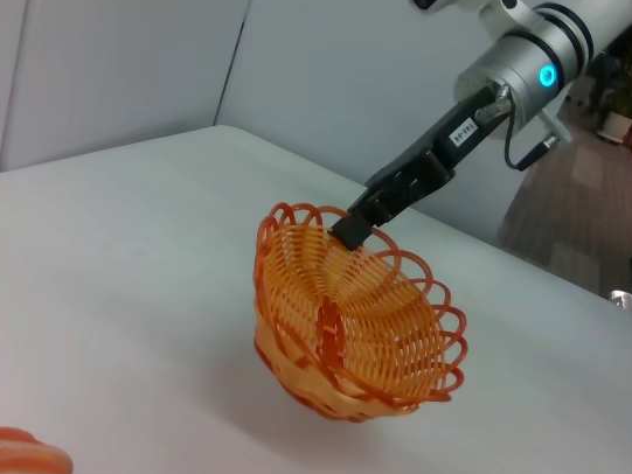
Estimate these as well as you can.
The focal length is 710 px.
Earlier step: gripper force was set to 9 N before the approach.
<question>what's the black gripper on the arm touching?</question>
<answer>the rim of the orange basket</answer>
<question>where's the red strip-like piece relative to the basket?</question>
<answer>inside the basket</answer>
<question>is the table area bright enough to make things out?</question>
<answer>Yes, the table area is brightly lit and easy to see.</answer>
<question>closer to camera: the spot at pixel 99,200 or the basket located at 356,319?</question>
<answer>basket located at 356,319</answer>
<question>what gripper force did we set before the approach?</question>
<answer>9 N</answer>
